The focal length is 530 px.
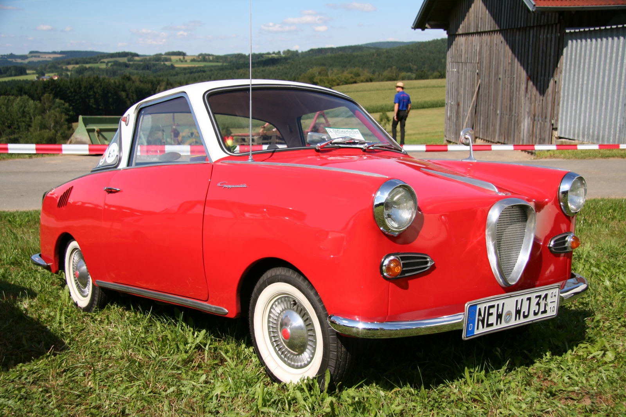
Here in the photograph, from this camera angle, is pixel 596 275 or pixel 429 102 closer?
pixel 596 275

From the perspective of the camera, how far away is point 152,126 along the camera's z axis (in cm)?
373

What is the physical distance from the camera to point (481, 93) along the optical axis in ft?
55.9

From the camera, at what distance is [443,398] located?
265 cm

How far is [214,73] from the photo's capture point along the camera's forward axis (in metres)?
59.7

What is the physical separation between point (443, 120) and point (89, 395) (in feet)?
116

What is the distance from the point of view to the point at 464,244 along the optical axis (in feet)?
7.95

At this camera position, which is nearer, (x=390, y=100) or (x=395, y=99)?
(x=395, y=99)

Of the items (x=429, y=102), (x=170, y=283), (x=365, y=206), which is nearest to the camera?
(x=365, y=206)

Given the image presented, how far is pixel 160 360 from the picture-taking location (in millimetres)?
3135

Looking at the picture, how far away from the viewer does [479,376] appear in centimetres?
280

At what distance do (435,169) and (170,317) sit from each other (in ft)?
7.03

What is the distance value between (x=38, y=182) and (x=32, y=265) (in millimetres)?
6519

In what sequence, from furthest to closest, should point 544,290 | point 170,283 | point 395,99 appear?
point 395,99
point 170,283
point 544,290

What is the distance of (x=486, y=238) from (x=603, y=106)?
11.6 meters

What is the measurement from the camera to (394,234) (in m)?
2.24

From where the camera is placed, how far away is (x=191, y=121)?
3.36 metres

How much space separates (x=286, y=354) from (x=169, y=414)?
63 centimetres

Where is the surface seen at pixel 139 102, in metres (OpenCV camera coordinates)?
(-1.28, -0.78, 3.90)

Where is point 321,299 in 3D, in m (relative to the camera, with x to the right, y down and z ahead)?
(0.04, 0.42, 2.40)

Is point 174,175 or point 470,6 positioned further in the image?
point 470,6

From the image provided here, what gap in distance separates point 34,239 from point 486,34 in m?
14.7

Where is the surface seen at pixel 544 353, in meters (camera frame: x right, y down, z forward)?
(1.36, 0.86, 3.10)
